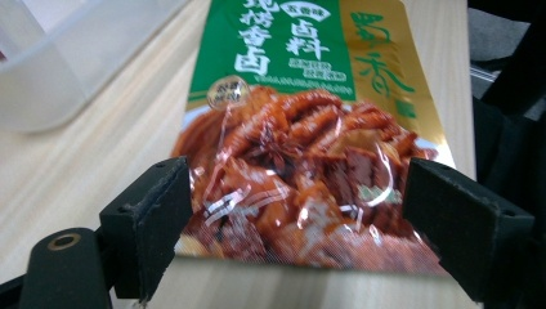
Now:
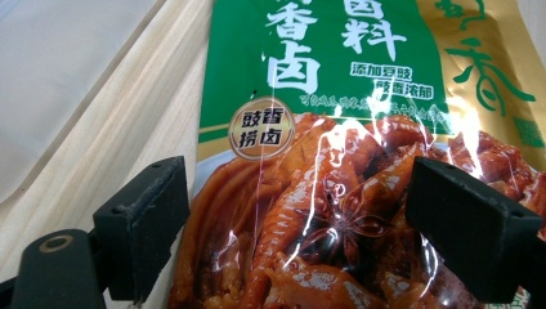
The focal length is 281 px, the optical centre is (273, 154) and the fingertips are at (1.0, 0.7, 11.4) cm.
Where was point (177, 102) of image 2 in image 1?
[176, 78]
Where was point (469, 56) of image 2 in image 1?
[370, 62]
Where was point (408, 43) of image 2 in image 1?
[330, 52]
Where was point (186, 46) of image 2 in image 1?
[184, 47]
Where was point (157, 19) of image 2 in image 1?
[166, 31]
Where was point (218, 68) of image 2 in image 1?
[205, 59]
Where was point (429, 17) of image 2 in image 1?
[350, 39]
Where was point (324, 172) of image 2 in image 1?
[265, 117]
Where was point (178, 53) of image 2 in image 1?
[179, 50]
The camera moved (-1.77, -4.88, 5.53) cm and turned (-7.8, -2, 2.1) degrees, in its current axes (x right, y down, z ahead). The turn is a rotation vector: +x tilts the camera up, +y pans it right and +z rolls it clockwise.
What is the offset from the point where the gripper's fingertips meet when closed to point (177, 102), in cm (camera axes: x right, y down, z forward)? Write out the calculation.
In image 1: (176, 78)
Lens distortion: small
With the camera's turn undone = (176, 78) rotated by (7.8, 2, -2.1) degrees = (179, 40)
Shift in y = 40 - 102 = -62 px
Pixels from centre = 40 - 154 = -114 px
Depth = (focal length × move down - pixels from centre × move ahead) / shift = (281 × (-4.88) - (-114) × 5.53) / (-62) = (-1371.28 - (-630.42)) / (-62) = -740.86 / (-62) = 11.9 cm
Right of the camera = (x - centre x) × depth / focal length = (177 - 273) × 11.9 / 281 = -4.1 cm
Down from the camera = (y - centre y) × depth / focal length = (102 - 154) × 11.9 / 281 = -2.2 cm
Offset = (right, down, depth) - fingertips = (-4.1, -2.2, 11.9) - (1.0, 0.7, 11.4) = (-5.1, -2.9, 0.5) cm
Between the fingers? no
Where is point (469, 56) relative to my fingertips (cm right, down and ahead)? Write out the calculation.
In image 1: (370, 62)
Lens distortion: small
With the camera's turn undone = (370, 62) rotated by (7.8, 2, -2.1) degrees = (383, 12)
Shift in x = 383 - 469 = -86 px
Pixels from centre = 383 - 273 = 110 px
Depth = (focal length × move right - pixels from centre × move ahead) / shift = (281 × (-1.77) - 110 × 5.53) / (-86) = (-497.37 - 608.3) / (-86) = -1105.67 / (-86) = 12.9 cm
Right of the camera ≈ 9.2 cm
Down from the camera ≈ -4.6 cm
Offset = (right, down, depth) - fingertips = (9.2, -4.6, 12.9) - (1.0, 0.7, 11.4) = (8.2, -5.3, 1.5) cm
Between the fingers? no
